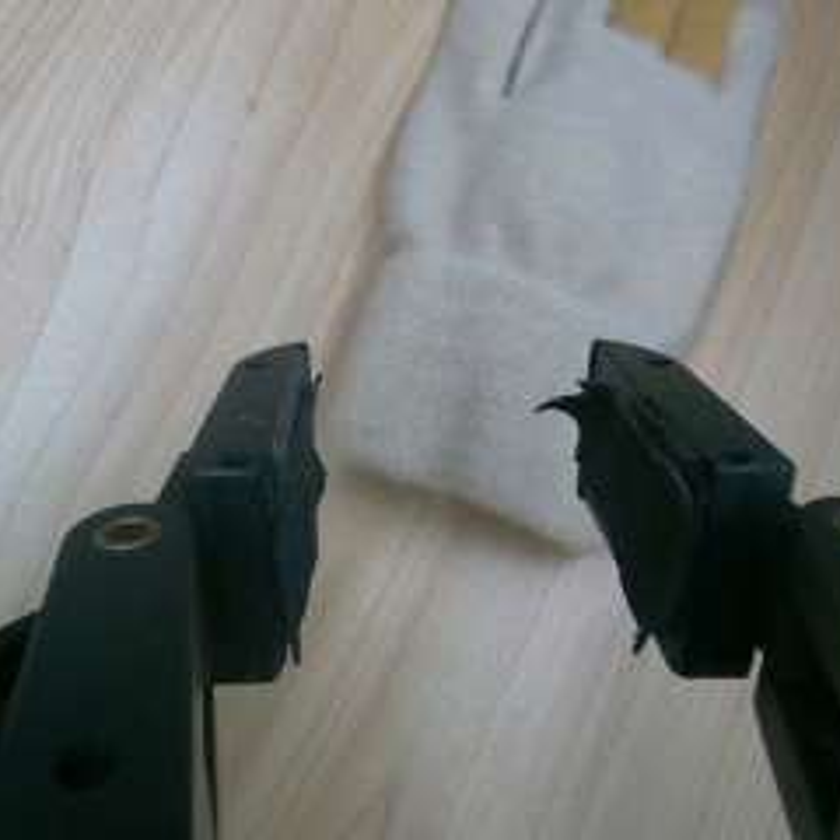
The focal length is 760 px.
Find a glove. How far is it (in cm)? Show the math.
Position in the image: (575, 148)
Edge pixels: (393, 177), (710, 289)
Apparent span = √((710 − 393)² + (289 − 177)²) = 336 px
Physical span ≈ 8.5 cm
Distance = focal length × physical span / apparent span = 760 × 8.5 / 336 = 19.2 cm
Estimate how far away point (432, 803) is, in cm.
16.2
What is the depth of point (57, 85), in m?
0.197
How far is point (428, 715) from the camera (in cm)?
16.7
